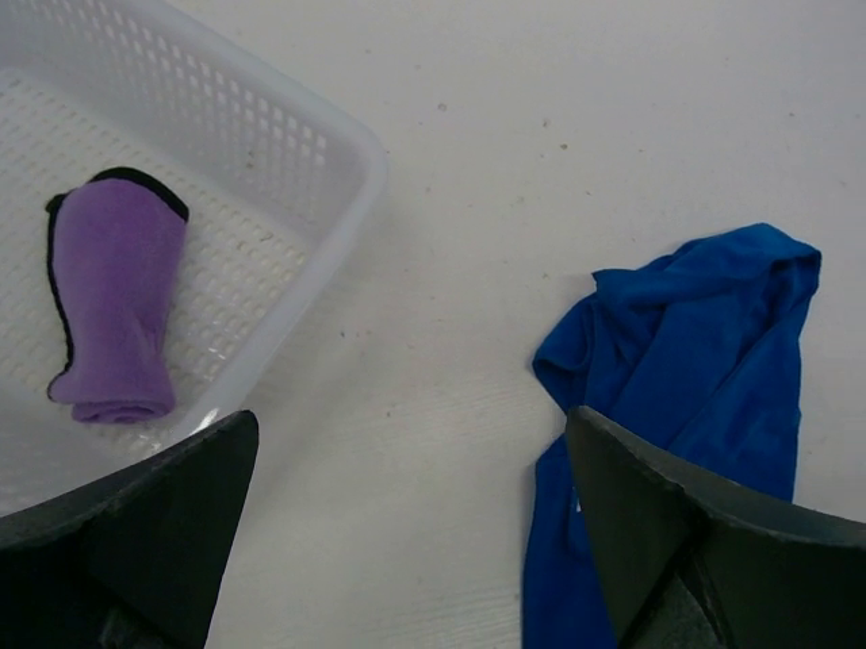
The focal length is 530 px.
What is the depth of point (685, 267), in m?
0.382
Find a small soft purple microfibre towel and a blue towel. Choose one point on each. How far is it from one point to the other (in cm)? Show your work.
Small soft purple microfibre towel: at (118, 229), depth ≈ 29.7 cm
Blue towel: at (681, 348), depth ≈ 36.3 cm
Difference across the image ≈ 35.7 cm
Depth difference = 36.3 - 29.7 = 6.6 cm
Straight-line distance = √(difference across the image² + depth difference²) = √(35.7² + 6.6²) = 36.3 cm
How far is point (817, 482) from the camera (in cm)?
38.3
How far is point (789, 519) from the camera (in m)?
0.072
